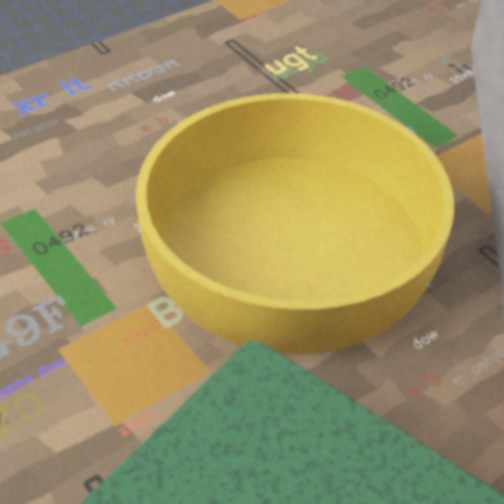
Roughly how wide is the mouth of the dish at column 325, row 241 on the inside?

Approx. 9.7 centimetres

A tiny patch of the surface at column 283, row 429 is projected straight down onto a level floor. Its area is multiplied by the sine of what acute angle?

Approx. 90°

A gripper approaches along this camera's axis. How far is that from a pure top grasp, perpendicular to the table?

Approx. 44°

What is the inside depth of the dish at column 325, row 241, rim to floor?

Approx. 2.5 centimetres

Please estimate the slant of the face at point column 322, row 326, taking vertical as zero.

Approx. 4°

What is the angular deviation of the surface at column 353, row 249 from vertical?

Approx. 90°

